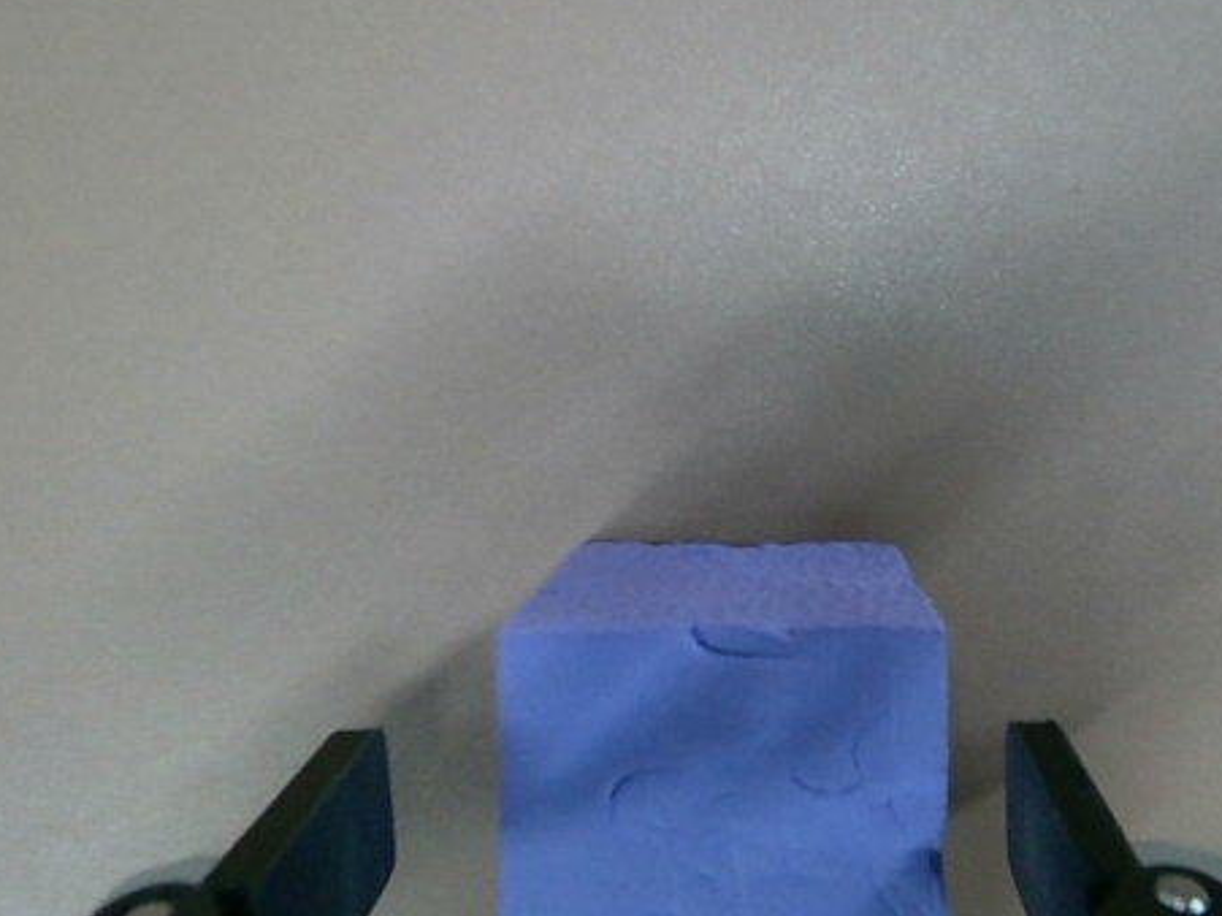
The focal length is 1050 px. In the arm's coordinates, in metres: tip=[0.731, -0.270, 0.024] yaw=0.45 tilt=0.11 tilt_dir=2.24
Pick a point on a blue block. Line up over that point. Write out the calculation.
Blue block: pixel (724, 711)
Where the gripper would land: (701, 738)
Error right in the image: about 0.006 m
Error up in the image: about 0.014 m
Image right, in the arm's axes = (cos(yaw), sin(yaw)) = (cos(0.45), sin(0.45)) = (0.900, 0.435)
Image up, in the arm's axes = (-sin(yaw), cos(yaw)) = (-0.435, 0.900)
Move = error right * image right + error up * image up = 0.006 * (0.900, 0.435) + 0.014 * (-0.435, 0.900) = (-0.001, 0.015) m
New position = tip + move = (0.731, -0.270) + (-0.001, 0.015) = (0.730, -0.255) m
Length of the move = sqrt((-0.001)^2 + 0.015^2) = 0.015 m
Lined up already (within 0.02 m)? 0.015 < 0.02, so yes
